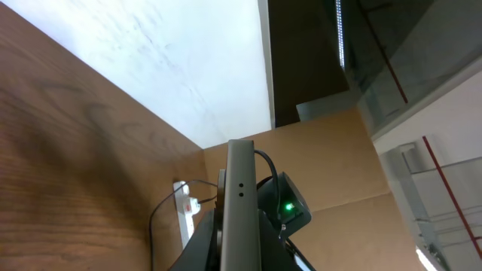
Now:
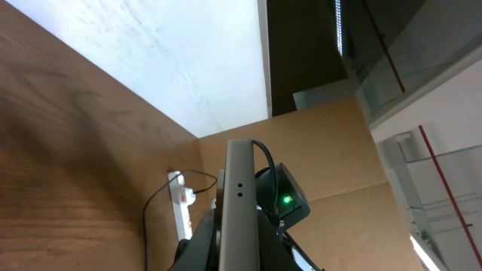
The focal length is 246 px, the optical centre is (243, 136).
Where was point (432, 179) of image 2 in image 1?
[438, 190]
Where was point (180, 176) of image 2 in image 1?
[185, 186]
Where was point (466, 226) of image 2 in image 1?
[474, 239]
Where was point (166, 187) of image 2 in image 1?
[172, 197]
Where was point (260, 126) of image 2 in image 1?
[263, 137]
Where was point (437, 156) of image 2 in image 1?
[442, 167]
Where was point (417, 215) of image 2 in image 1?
[424, 228]
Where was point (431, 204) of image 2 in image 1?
[438, 216]
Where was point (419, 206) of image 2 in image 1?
[426, 218]
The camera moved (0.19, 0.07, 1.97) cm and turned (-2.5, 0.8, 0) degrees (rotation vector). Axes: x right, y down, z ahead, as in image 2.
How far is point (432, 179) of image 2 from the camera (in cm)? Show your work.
In image 1: (438, 190)
Lens distortion: small
Corrected for the turn = (438, 190) rotated by (2.5, -0.8, 0) degrees = (431, 178)
Disparity in x = 431 - 432 = -1 px, too small to triangulate
Depth by eye: about 275.9 cm
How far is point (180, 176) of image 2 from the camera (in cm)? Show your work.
In image 1: (185, 186)
Lens distortion: small
Corrected for the turn = (185, 186) rotated by (2.5, -0.8, 0) degrees = (182, 175)
Disparity in x = 182 - 180 = 2 px, too small to triangulate
Depth by eye: about 77.0 cm
